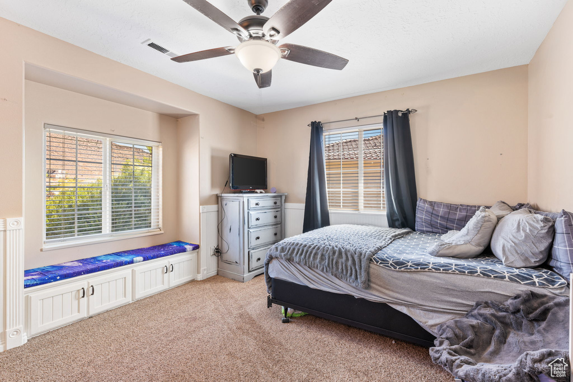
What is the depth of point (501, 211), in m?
2.58
